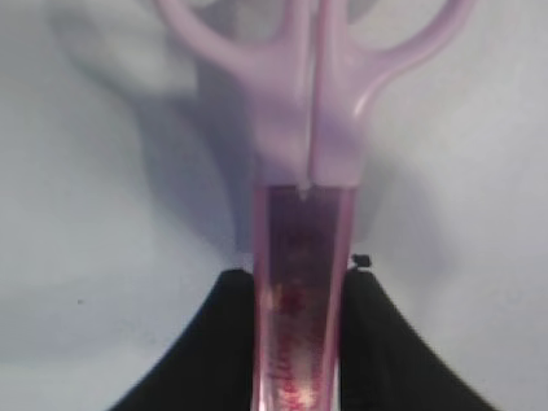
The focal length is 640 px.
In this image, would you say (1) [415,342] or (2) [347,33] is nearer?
(1) [415,342]

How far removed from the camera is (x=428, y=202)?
138mm

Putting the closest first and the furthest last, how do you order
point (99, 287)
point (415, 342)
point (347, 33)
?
point (415, 342)
point (347, 33)
point (99, 287)

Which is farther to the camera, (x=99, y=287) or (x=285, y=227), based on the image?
(x=99, y=287)

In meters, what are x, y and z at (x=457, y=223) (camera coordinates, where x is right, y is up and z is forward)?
(0.040, -0.004, 0.140)

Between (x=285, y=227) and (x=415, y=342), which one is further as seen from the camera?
(x=285, y=227)

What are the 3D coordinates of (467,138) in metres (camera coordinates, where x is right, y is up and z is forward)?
(0.041, 0.014, 0.133)

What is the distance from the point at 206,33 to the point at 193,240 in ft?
0.146

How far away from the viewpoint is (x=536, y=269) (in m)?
0.145

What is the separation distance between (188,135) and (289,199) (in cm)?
2.7

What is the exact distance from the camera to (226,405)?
0.083 meters

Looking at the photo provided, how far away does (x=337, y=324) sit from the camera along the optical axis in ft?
0.384

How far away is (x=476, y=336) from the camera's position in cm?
15.0

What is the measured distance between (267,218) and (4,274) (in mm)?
60

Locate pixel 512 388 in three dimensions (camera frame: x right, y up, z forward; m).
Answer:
(0.056, -0.043, 0.155)

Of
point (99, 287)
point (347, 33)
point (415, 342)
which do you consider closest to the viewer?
point (415, 342)

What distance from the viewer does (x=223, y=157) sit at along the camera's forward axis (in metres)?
0.131

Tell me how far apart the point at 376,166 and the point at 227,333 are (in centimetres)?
5.5

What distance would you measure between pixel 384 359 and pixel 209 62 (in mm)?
67

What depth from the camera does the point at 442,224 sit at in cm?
14.0

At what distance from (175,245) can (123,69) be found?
0.126ft

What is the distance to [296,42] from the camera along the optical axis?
0.109 meters

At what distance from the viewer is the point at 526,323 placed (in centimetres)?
15.0
